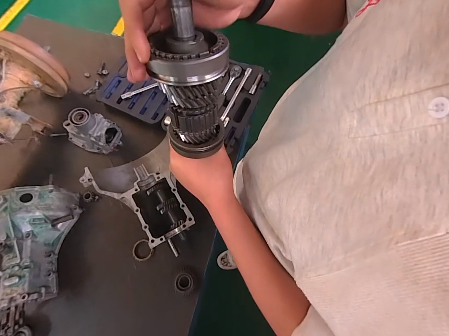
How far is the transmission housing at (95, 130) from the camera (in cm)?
78.9
